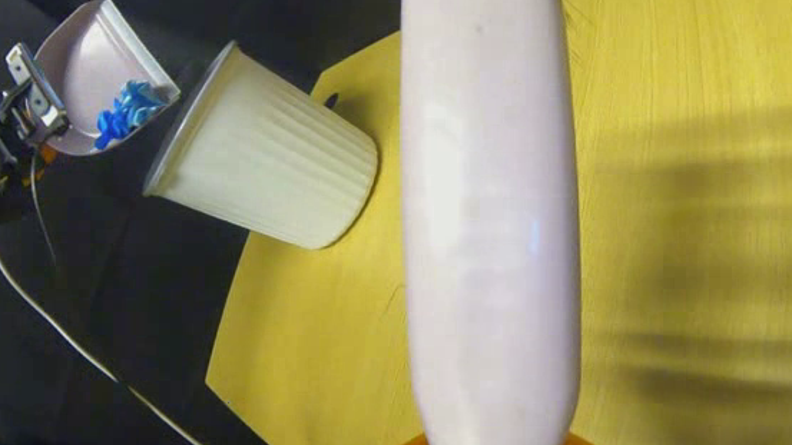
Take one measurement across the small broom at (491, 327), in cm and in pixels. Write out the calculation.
True size ≈ 3.5 cm
Endpoints: (408, 331), (581, 324)
Apparent size = √((581 - 408)² + (331 - 324)²) = 173 px
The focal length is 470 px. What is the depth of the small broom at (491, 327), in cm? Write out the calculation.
Depth = focal length × true size / apparent size = 470 × 3.5 / 173 = 9.5 cm
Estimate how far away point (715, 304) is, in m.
0.247
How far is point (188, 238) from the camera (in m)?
0.881
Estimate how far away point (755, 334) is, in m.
0.224
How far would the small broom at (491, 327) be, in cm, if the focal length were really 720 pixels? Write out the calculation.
Depth = focal length × true size / apparent size = 720 × 3.5 / 173 = 14.6 cm
